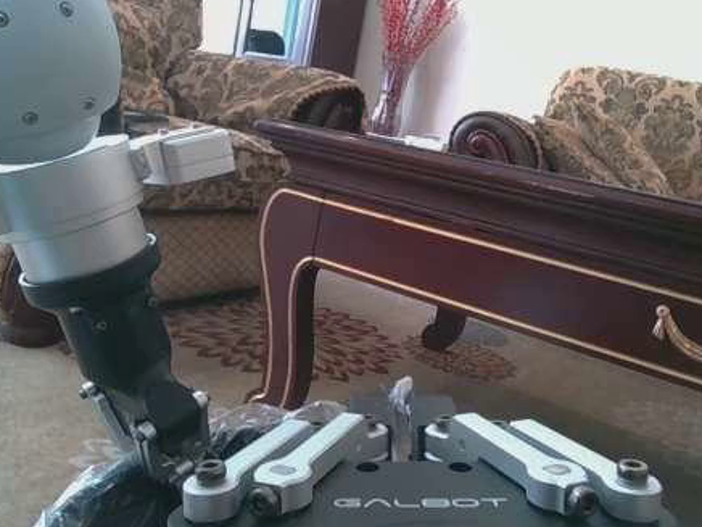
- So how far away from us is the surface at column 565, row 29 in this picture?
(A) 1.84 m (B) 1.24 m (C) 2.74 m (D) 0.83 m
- (C) 2.74 m
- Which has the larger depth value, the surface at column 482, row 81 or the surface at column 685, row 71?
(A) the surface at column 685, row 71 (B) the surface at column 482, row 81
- (B) the surface at column 482, row 81
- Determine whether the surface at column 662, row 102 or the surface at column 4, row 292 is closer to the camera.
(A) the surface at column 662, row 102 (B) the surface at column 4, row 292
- (B) the surface at column 4, row 292
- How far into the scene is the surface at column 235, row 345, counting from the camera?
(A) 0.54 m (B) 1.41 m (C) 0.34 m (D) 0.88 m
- (B) 1.41 m
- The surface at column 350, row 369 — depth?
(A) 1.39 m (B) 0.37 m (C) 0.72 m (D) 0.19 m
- (A) 1.39 m
